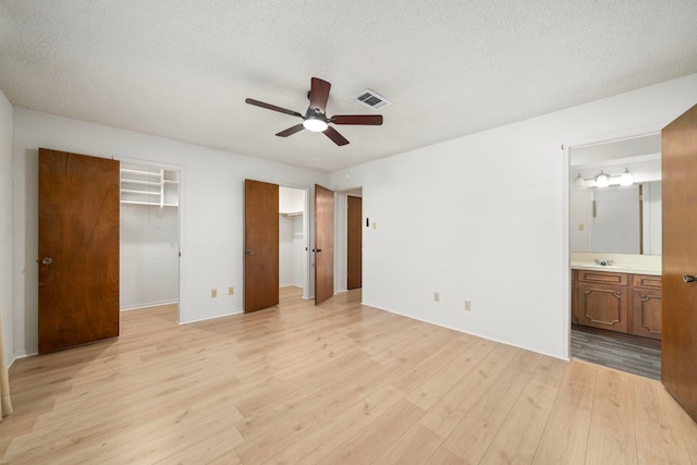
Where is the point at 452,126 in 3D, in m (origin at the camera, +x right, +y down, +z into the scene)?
(1.20, -1.22, 2.96)

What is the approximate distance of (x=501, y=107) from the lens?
8.16 ft

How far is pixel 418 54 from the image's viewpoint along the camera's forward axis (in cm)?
176

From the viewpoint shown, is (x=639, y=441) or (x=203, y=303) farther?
(x=203, y=303)

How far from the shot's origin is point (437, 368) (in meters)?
2.34

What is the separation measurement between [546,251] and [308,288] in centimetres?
371

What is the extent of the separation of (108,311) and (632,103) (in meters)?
5.59

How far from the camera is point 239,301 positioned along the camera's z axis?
159 inches

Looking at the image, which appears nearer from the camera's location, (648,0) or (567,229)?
(648,0)

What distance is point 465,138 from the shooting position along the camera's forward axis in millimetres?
3219

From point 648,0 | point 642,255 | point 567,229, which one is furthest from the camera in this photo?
point 642,255

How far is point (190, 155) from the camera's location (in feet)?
11.8

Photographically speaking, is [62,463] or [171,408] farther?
[171,408]

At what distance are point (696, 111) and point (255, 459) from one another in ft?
11.2

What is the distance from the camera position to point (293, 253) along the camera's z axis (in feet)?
20.1

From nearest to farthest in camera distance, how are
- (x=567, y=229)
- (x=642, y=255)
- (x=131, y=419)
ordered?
(x=131, y=419)
(x=567, y=229)
(x=642, y=255)

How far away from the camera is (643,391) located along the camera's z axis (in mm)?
1975

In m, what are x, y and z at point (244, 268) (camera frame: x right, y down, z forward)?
(-1.65, 0.57, 4.06)

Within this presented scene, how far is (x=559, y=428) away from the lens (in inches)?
63.8

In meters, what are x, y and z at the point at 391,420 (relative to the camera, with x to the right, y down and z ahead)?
(0.28, 1.24, 1.69)

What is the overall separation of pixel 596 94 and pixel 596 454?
270 cm

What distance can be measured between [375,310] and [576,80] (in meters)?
3.49

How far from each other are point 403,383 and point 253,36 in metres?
2.73
